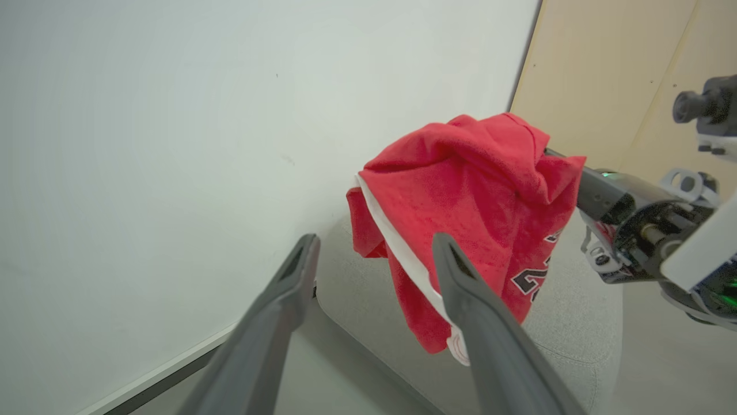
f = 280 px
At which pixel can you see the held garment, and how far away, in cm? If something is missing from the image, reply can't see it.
(473, 189), 18 cm
